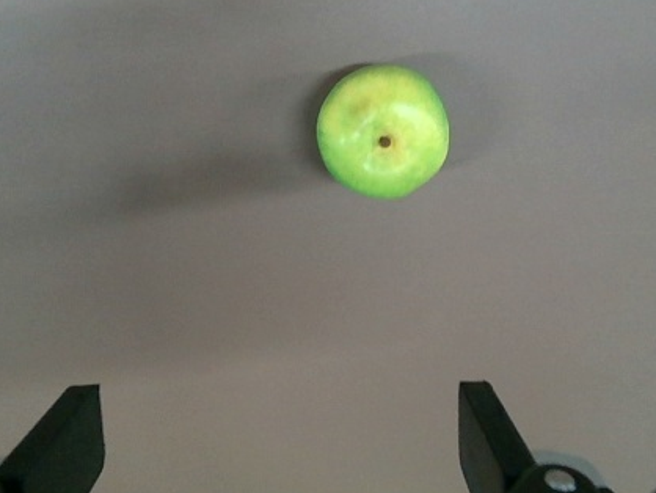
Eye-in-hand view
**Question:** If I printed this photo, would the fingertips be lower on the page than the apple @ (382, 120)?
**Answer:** yes

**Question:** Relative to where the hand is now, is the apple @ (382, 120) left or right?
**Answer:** right

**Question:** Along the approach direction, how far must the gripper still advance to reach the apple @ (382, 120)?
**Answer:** 19.8 cm

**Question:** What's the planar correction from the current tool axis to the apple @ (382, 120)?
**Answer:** right by 4.8 cm and up by 6.8 cm

